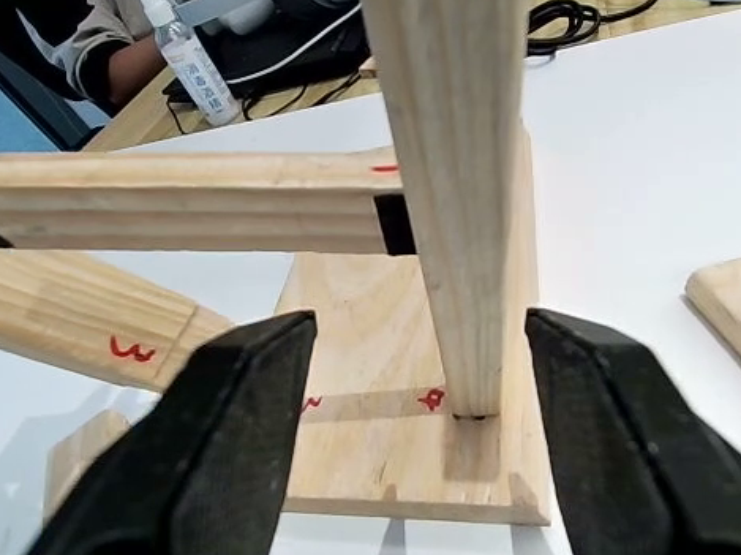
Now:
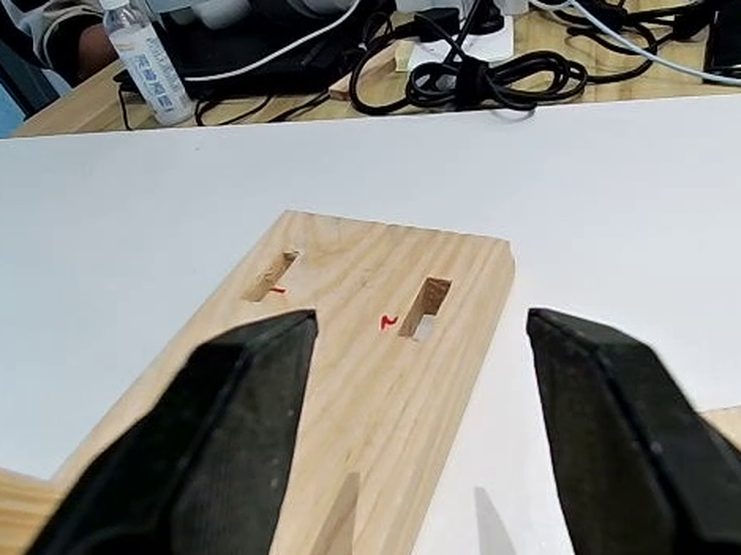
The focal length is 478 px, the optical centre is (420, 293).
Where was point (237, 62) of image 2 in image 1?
[270, 60]
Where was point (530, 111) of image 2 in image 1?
[551, 55]
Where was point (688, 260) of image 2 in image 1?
[715, 155]
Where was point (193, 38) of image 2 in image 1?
[223, 46]
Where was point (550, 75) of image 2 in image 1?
[565, 21]
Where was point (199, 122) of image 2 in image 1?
[248, 117]
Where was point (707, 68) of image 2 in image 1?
out of view
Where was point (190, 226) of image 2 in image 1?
hidden
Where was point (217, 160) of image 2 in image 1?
[273, 146]
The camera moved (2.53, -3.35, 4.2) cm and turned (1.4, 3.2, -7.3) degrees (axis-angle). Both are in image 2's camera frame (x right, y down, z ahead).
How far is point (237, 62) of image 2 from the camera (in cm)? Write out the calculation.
Match in image 1: (270, 60)
Lens distortion: small
Without the rotation = (270, 60) rotated by (-1.4, -3.2, 7.3) degrees = (273, 51)
Parallax in x = 273 − 237 = 36 px
Pixels from centre = 273 − 420 = -147 px
Depth = (focal length × move right − pixels from centre × move ahead) ÷ parallax = (478 × 2.53 − (-147) × 4.2) ÷ 36 = (1209.34 − (-617.4)) ÷ 36 = 1826.74 ÷ 36 = 50.7 cm
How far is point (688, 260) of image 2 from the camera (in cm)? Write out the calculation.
Match in image 1: (715, 155)
Lens distortion: small
Without the rotation = (715, 155) rotated by (-1.4, -3.2, 7.3) degrees = (691, 207)
Parallax in y = 207 − 260 = -53 px
Pixels from centre = 207 − 293 = -86 px
Depth = (focal length × move down − pixels from centre × move ahead) ÷ parallax = (478 × (-3.35) − (-86) × 4.2) ÷ (-53) = (-1601.3 − (-361.2)) ÷ (-53) = -1240.1 ÷ (-53) = 23.4 cm
